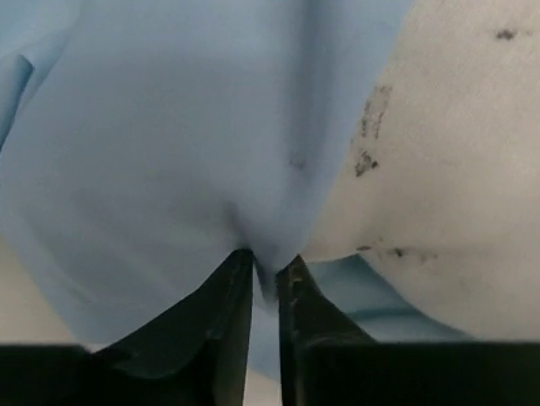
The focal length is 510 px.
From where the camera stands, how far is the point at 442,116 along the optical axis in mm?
110

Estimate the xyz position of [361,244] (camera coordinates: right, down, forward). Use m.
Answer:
(0.025, 0.011, 0.137)

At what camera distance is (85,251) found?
17.7 cm

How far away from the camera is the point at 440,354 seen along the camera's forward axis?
34 mm

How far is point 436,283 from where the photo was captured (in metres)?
0.143

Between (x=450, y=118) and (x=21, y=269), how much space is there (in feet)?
0.669

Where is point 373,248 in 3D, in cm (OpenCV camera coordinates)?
(2.8, 1.2, 13.8)

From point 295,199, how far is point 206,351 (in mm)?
58

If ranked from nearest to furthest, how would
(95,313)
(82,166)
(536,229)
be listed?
(536,229)
(82,166)
(95,313)

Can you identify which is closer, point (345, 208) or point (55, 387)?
point (55, 387)

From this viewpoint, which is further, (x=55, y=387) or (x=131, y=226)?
(x=131, y=226)

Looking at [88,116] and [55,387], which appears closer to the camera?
[55,387]

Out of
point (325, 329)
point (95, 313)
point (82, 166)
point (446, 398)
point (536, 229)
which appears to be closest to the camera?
point (446, 398)

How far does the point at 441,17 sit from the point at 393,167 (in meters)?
0.034

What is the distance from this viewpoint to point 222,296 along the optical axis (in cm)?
10.7

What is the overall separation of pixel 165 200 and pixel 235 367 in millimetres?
55

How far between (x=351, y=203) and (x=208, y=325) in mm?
52

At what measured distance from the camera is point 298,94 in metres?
0.121

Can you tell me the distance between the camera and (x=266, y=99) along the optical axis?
0.407 feet

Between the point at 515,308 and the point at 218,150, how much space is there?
0.309 feet

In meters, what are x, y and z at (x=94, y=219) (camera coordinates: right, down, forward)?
(-0.056, 0.005, 0.165)

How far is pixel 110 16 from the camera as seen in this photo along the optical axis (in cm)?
13.9

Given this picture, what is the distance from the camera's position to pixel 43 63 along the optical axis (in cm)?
16.4
